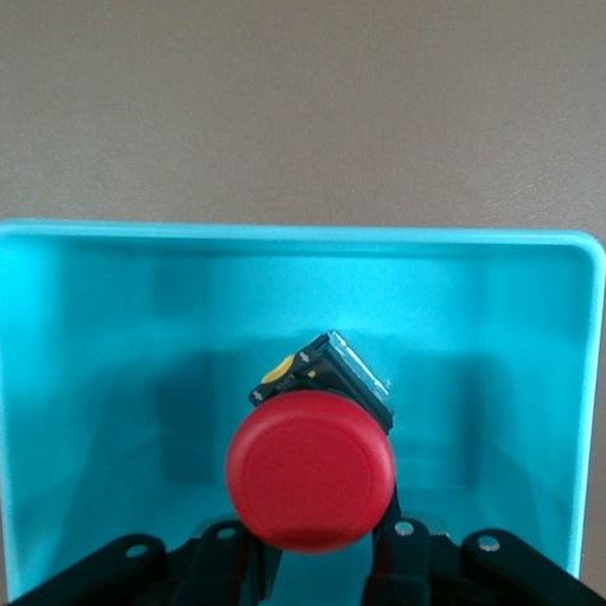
### Tell me whether the red button needs to go down or up in the image to reach the teal bin at pixel (133,335).
up

### To get to the red button in this view, which way must the teal bin at pixel (133,335) slide, left or right?
right

### If someone dragged the red button to the teal bin at pixel (133,335), would that drag bring the object closer to the camera or farther from it?
farther

### Considering only width, is the red button too wide to pass between fingers opened to 80 mm?
no

